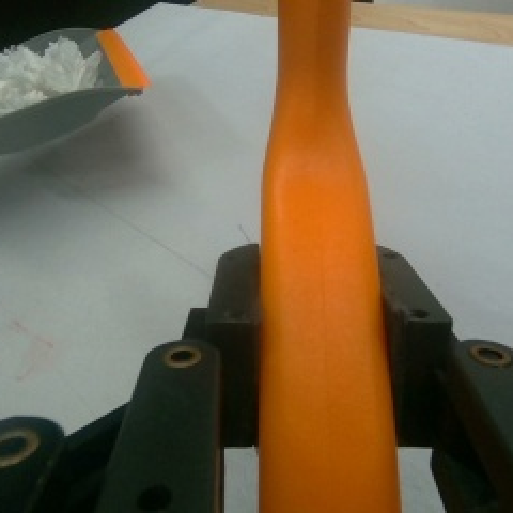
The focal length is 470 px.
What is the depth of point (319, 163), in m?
0.097
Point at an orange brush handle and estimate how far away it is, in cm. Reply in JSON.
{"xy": [325, 432], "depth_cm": 7.1}
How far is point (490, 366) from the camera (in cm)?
6.8
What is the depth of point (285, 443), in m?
0.072
